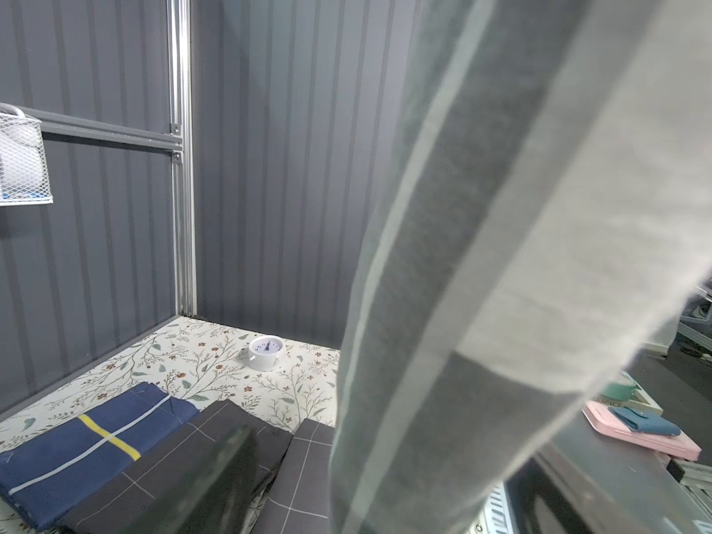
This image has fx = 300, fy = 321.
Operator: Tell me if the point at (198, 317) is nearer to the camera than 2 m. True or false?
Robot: true
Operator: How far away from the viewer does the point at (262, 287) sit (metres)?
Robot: Close to 0.903 m.
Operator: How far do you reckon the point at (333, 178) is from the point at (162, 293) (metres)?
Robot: My estimate is 0.567 m.
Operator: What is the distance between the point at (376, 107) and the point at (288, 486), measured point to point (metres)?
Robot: My estimate is 0.730 m.
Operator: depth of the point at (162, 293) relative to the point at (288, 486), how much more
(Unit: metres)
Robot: It's 0.429 m deeper.
